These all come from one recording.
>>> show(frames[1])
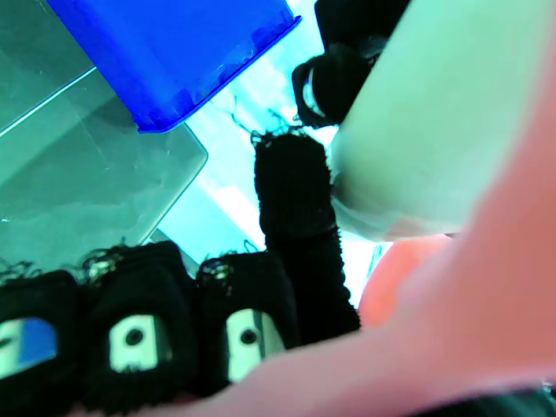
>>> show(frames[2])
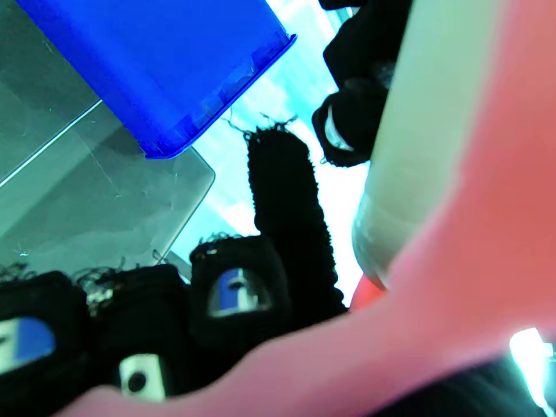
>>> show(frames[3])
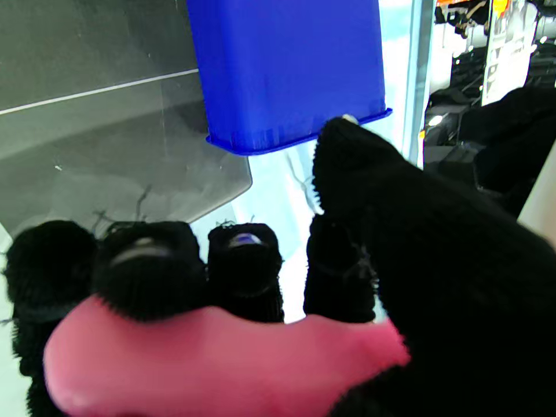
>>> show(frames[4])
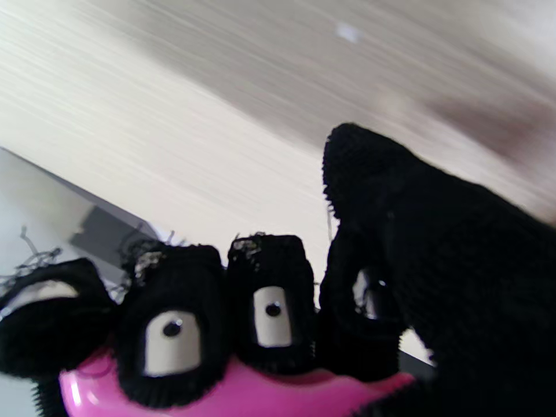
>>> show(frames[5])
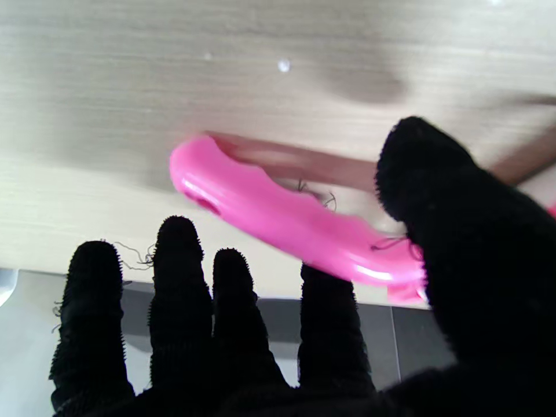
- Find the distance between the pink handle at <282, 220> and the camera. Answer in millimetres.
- about 113 mm
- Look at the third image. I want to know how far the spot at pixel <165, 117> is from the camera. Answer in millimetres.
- about 460 mm
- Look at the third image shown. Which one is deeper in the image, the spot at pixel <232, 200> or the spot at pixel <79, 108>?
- the spot at pixel <232, 200>
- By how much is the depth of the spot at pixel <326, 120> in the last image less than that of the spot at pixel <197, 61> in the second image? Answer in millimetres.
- 236 mm
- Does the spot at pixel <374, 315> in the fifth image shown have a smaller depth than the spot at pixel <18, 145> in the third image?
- no
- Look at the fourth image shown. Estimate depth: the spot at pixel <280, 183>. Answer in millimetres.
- about 161 mm
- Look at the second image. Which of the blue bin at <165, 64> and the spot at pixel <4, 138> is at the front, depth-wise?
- the blue bin at <165, 64>
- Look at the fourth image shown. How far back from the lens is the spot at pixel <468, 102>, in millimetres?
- about 85 mm
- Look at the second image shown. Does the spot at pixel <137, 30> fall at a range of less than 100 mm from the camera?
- no
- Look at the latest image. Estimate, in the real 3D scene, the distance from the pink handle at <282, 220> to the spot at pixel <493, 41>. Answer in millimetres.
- about 76 mm
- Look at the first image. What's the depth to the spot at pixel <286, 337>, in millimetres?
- about 71 mm
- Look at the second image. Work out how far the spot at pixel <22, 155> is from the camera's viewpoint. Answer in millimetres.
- about 389 mm
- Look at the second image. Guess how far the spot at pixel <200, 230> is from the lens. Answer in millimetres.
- about 541 mm
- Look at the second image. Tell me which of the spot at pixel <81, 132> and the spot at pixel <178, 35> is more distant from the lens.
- the spot at pixel <81, 132>
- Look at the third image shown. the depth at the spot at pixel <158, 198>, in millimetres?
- about 463 mm
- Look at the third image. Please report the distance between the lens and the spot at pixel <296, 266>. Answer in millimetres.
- about 686 mm
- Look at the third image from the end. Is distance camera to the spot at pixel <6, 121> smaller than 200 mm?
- no
